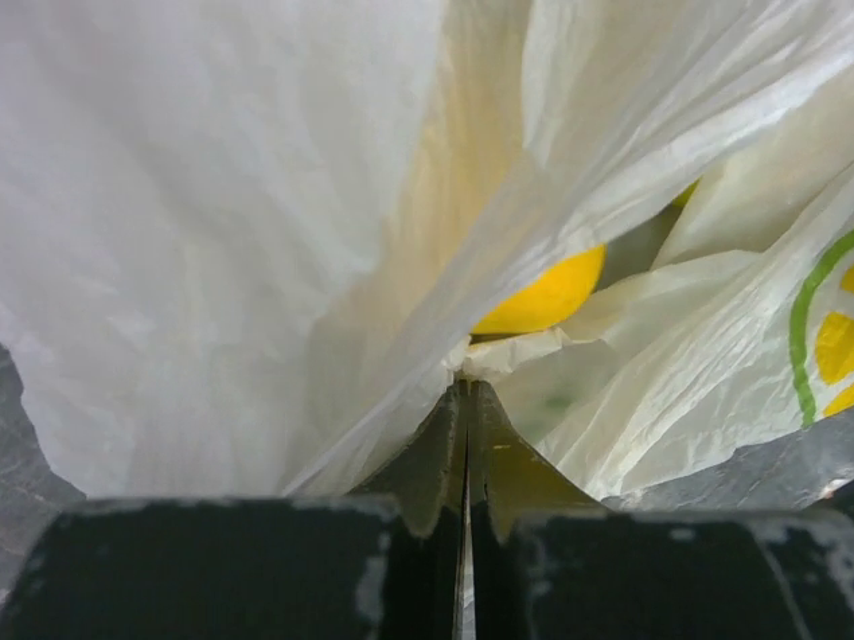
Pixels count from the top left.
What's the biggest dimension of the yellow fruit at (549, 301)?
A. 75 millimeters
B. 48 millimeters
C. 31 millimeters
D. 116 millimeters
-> C. 31 millimeters
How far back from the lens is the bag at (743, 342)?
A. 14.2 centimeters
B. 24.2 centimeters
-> A. 14.2 centimeters
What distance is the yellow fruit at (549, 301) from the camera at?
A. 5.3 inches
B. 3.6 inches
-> A. 5.3 inches
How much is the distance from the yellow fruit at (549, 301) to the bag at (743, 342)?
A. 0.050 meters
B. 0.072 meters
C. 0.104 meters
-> A. 0.050 meters
